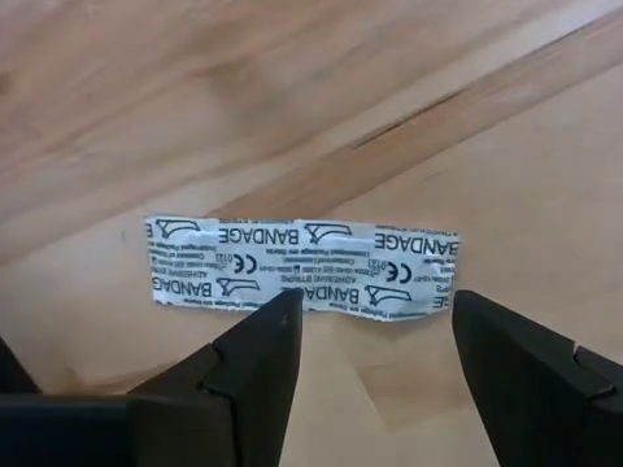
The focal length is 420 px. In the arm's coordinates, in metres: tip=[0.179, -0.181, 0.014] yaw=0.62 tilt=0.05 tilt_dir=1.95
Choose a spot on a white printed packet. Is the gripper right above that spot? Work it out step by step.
White printed packet: pixel (373, 271)
Spot straight below the gripper: (371, 291)
Offset right in the picture: about 0.000 m
Offset up in the picture: about 0.006 m
Picture right, in the arm's axes = (cos(yaw), sin(yaw)) = (cos(0.62), sin(0.62)) = (0.814, 0.581)
Picture up, in the arm's axes = (-sin(yaw), cos(yaw)) = (-0.581, 0.814)
Move = offset right * picture right + offset up * picture up = 0.000 * (0.814, 0.581) + 0.006 * (-0.581, 0.814) = (-0.003, 0.005) m
New position = tip + move = (0.179, -0.181) + (-0.003, 0.005) = (0.176, -0.176) m
Length of the move = sqrt((-0.003)^2 + 0.005^2) = 0.006 m
Lined up (within 0.02 m)? 0.006 < 0.02, so yes
